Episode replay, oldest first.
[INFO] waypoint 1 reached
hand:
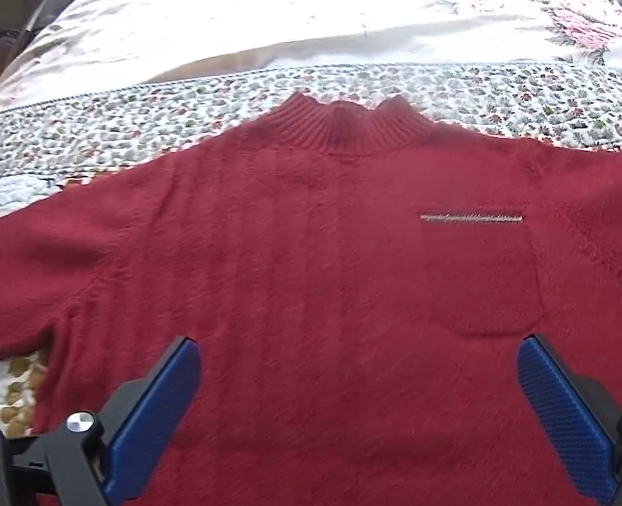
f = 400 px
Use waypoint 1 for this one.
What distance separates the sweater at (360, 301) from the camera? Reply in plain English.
Around 257 millimeters.
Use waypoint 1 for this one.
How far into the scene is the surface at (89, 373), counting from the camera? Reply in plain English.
Close to 234 millimeters.
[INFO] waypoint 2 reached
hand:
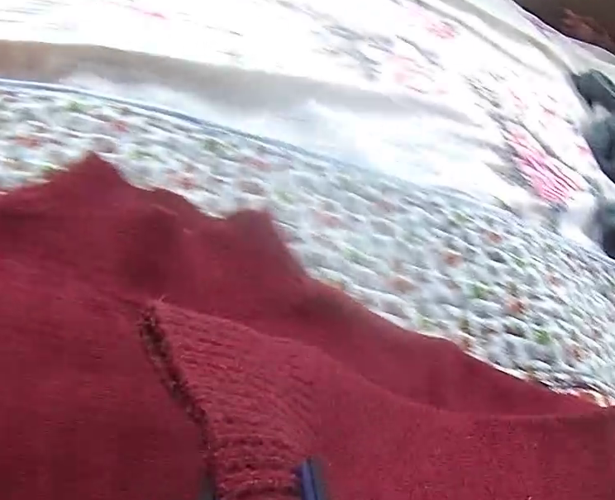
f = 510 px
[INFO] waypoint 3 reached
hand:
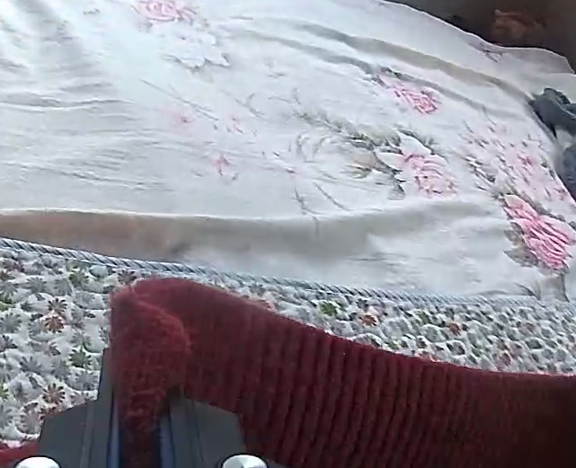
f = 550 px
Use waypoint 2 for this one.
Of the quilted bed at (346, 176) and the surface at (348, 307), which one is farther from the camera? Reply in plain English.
The quilted bed at (346, 176) is more distant.
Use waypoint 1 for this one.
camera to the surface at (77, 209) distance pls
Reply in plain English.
I'd estimate 328 millimeters.
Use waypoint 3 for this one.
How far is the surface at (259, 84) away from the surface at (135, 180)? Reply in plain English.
I get 293 millimeters.
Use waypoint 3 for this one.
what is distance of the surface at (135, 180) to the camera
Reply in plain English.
I'd say 453 millimeters.
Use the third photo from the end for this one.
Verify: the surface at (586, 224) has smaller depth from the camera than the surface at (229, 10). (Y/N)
Y
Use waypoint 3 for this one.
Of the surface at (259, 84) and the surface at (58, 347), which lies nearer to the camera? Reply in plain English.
The surface at (58, 347) is nearer.
